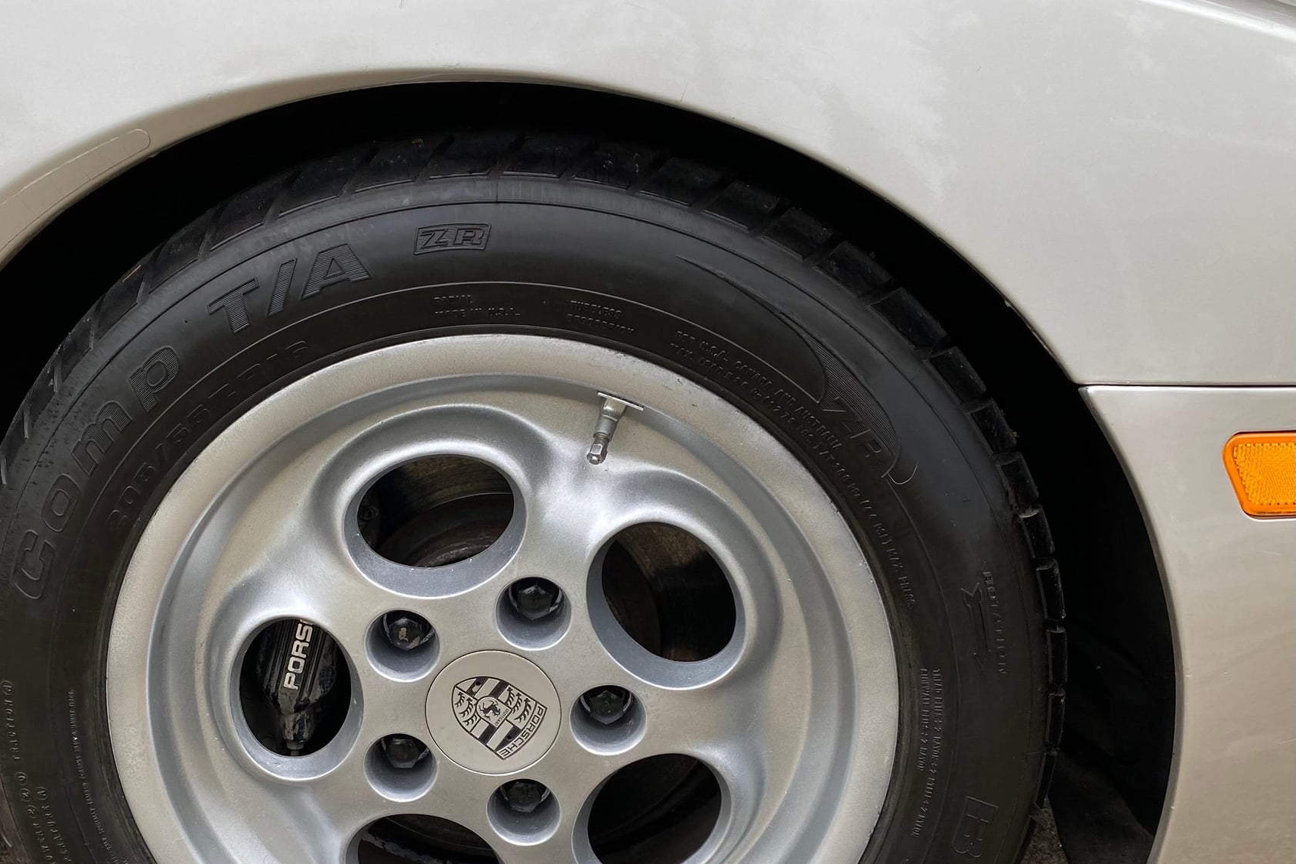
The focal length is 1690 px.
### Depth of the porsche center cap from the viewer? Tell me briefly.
Close to 38.2 inches.

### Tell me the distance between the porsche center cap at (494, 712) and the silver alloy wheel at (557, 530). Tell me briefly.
The distance is about 4.4 inches.

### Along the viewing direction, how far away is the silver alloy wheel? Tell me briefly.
That's 37.5 inches.

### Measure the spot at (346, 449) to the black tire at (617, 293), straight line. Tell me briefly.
It comes to 7.1 inches.

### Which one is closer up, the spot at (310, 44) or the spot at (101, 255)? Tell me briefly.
The spot at (310, 44), it seems.

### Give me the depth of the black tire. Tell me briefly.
The depth is 34.5 inches.

